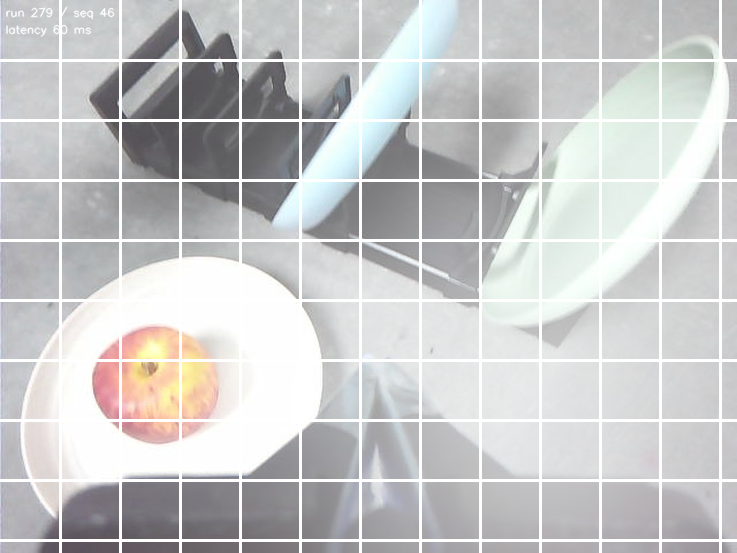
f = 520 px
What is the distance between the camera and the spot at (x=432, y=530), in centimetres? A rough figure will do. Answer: 7 cm
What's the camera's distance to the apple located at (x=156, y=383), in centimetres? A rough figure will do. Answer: 30 cm
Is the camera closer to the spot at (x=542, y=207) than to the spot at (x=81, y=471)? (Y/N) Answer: N
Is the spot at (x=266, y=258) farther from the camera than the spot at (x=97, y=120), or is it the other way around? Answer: the spot at (x=97, y=120)
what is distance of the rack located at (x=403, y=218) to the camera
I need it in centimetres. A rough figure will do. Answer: 43 cm
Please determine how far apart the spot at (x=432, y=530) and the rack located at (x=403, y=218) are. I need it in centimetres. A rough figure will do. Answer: 37 cm
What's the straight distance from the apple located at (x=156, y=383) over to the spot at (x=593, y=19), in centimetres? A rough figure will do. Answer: 54 cm
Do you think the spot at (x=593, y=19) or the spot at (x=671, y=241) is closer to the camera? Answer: the spot at (x=671, y=241)
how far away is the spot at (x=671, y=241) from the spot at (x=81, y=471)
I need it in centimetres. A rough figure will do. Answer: 46 cm
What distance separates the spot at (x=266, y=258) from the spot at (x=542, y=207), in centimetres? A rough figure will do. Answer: 22 cm
